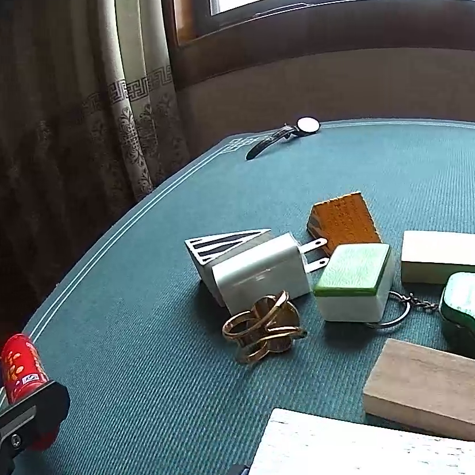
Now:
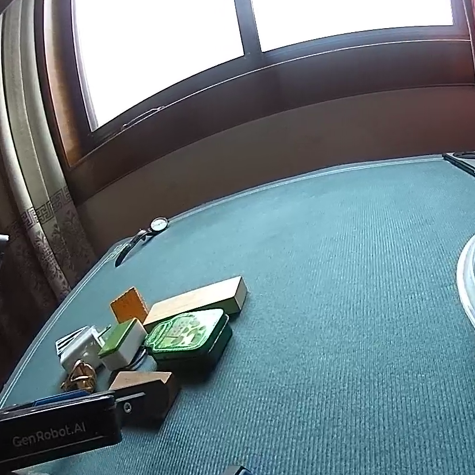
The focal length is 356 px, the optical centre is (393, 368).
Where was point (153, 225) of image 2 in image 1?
[300, 124]
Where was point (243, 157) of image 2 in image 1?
[402, 84]
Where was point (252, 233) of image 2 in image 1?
out of view
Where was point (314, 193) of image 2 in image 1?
out of view
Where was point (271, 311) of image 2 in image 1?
out of view
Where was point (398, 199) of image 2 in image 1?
out of view
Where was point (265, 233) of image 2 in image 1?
out of view
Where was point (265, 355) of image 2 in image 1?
out of view
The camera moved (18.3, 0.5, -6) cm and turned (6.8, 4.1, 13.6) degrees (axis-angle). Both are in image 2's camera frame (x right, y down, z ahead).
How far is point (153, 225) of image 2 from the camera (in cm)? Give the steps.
Match in image 1: (300, 124)
Lens distortion: too large to triangulate
Depth by eye ≈ 46.3 cm
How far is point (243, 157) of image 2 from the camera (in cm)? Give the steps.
Match in image 1: (402, 84)
Lens distortion: too large to triangulate
Depth by eye ≈ 61.2 cm
